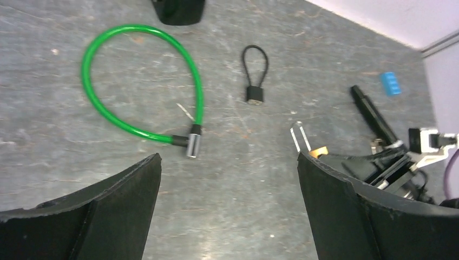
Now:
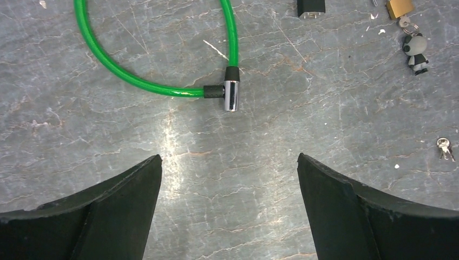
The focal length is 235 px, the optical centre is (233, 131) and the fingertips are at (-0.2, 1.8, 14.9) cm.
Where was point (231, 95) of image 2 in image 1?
[194, 145]
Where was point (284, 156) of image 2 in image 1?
[229, 204]
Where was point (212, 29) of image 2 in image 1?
[185, 97]
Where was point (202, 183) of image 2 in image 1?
[154, 222]
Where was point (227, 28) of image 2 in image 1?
[197, 98]
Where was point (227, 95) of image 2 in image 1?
[190, 144]
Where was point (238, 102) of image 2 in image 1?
[197, 153]
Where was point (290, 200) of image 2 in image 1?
[232, 246]
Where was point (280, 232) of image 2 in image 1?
out of view
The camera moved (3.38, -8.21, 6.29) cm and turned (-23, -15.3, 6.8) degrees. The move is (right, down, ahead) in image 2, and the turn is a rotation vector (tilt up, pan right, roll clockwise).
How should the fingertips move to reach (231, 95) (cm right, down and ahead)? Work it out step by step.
Match in image 1: (194, 145)
Lens distortion: small
With the camera's turn undone = (194, 145) rotated by (23, 15.3, -6.8) degrees = (254, 48)
Parallax in y = 48 − 95 = -47 px
Pixels from centre = 48 − 131 = -83 px
Depth = (focal length × move down − pixels from centre × move ahead) ÷ parallax = (235 × (-8.21) − (-83) × 6.29) ÷ (-47) = (-1929.35 − (-522.07)) ÷ (-47) = -1407.28 ÷ (-47) = 29.9 cm
Right of the camera = (x − centre x) × depth ÷ focal length = (231 − 233) × 29.9 ÷ 235 = -0.3 cm
Down from the camera = (y − centre y) × depth ÷ focal length = (95 − 131) × 29.9 ÷ 235 = -4.6 cm
From the fingertips = (right, down, depth) − fingertips = (-0.3, -4.6, 29.9) − (-0.2, 1.8, 14.9) = (-0.1, -6.4, 15.0) cm
Between the fingers? no
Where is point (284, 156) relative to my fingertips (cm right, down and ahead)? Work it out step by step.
Match in image 1: (229, 204)
Lens distortion: small
With the camera's turn undone = (229, 204) rotated by (23, 15.3, -6.8) degrees = (296, 104)
Parallax in y = 104 − 156 = -52 px
Pixels from centre = 104 − 131 = -27 px
Depth = (focal length × move down − pixels from centre × move ahead) ÷ parallax = (235 × (-8.21) − (-27) × 6.29) ÷ (-52) = (-1929.35 − (-169.83)) ÷ (-52) = -1759.52 ÷ (-52) = 33.8 cm
Right of the camera = (x − centre x) × depth ÷ focal length = (284 − 233) × 33.8 ÷ 235 = 7.3 cm
Down from the camera = (y − centre y) × depth ÷ focal length = (156 − 131) × 33.8 ÷ 235 = 3.6 cm
From the fingertips = (right, down, depth) − fingertips = (7.3, 3.6, 33.8) − (-0.2, 1.8, 14.9) = (7.5, 1.8, 18.9) cm
Between the fingers? no
